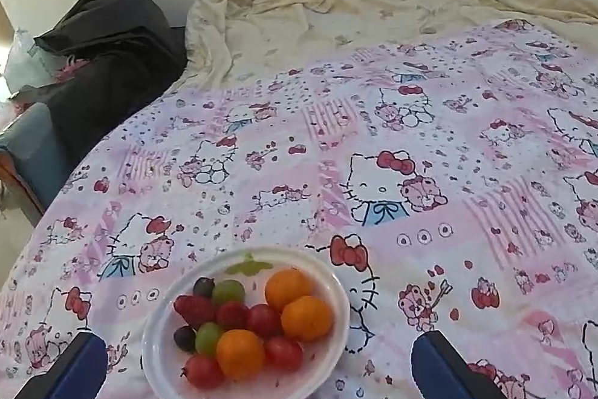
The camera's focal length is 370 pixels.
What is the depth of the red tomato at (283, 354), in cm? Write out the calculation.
Real size ~ 3.2 cm
Endpoints: (265, 354), (302, 354)
Size in pixels = 302 - 265 = 37 px
Depth = focal length * real size / size in pixels = 370 * 3.2 / 37 = 32.0 cm
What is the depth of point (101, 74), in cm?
92.5
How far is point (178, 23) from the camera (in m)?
1.41
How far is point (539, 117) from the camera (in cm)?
40.9
